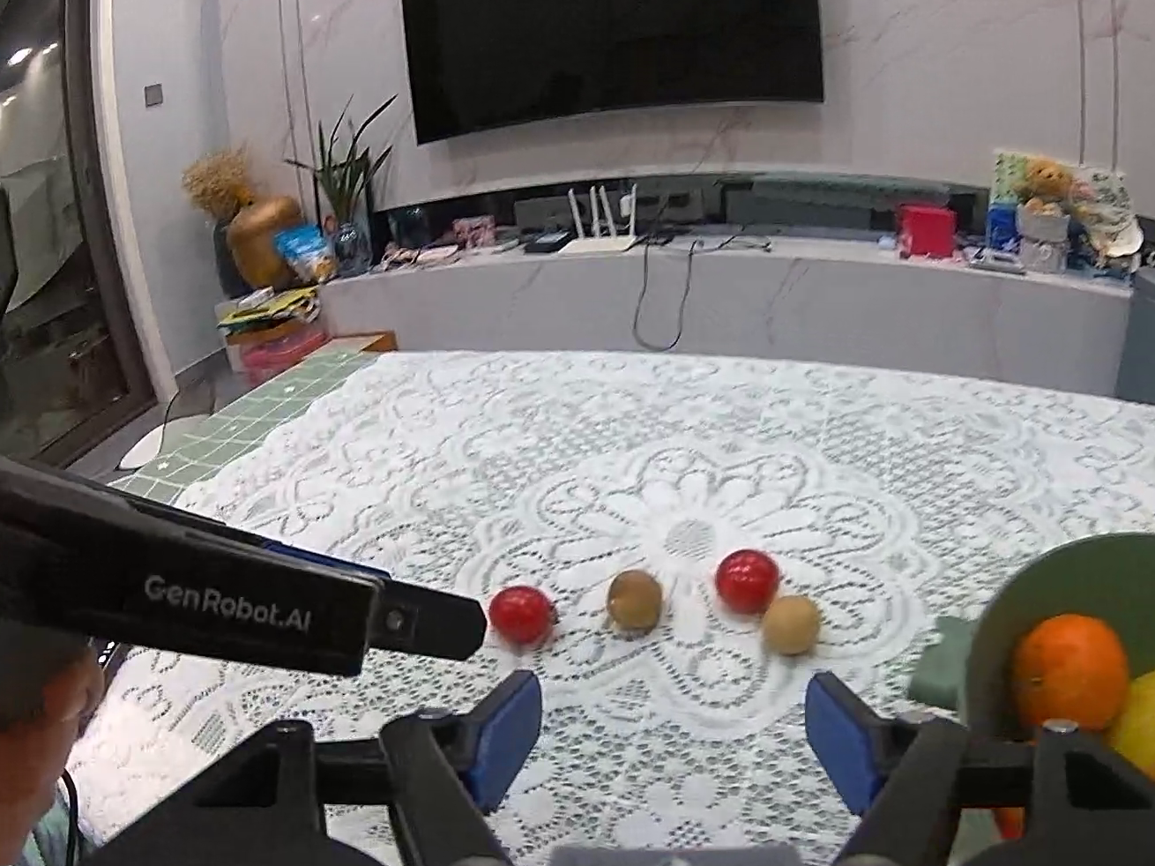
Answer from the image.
> Would you mind estimating how wide the brown round fruit seen at (633, 596) is in mm?
Around 25 mm
> Could a parallel gripper set to 70 mm close around the red fruit seen at (520, 612)?
Yes
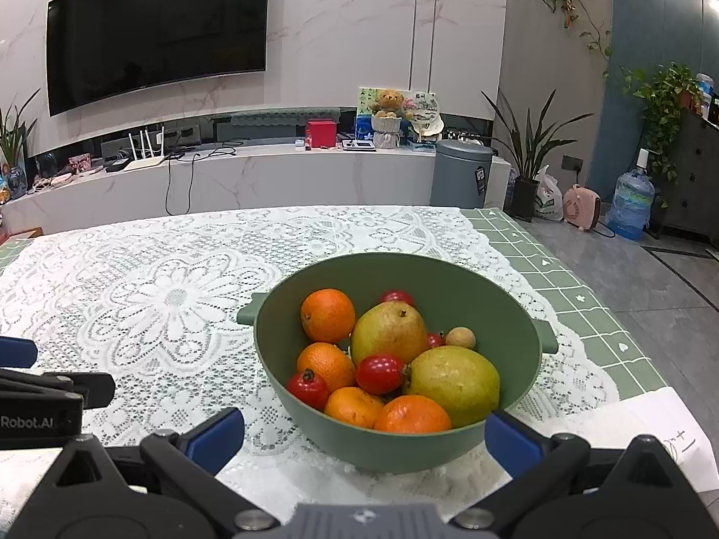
> Would you mind estimating how wide the orange seen at (327, 312) is in mm?
Around 43 mm
